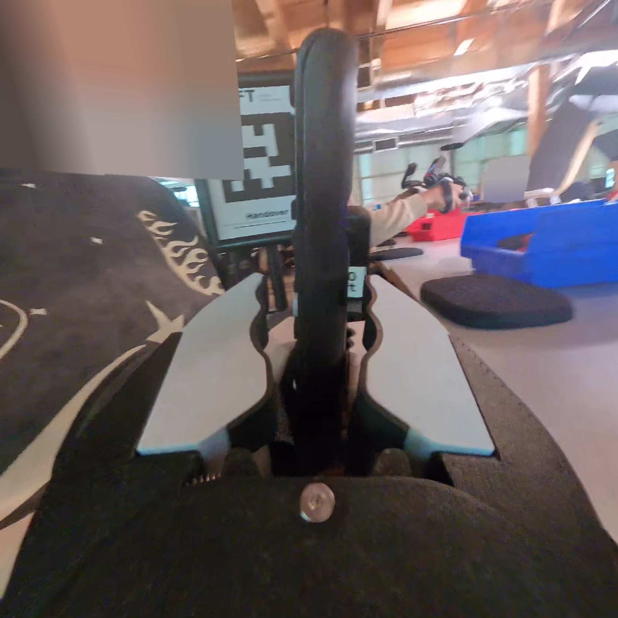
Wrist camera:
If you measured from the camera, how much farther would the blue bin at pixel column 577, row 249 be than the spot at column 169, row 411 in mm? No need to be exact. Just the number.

298

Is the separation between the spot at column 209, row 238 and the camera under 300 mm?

Nope.

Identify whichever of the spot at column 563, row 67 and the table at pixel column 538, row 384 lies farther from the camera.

spot at column 563, row 67

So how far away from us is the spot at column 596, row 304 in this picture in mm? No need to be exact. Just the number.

322

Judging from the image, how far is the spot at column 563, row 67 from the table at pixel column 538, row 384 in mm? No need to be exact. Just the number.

6426

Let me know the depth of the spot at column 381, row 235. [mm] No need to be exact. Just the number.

852

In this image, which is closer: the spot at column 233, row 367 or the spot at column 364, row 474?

spot at column 233, row 367

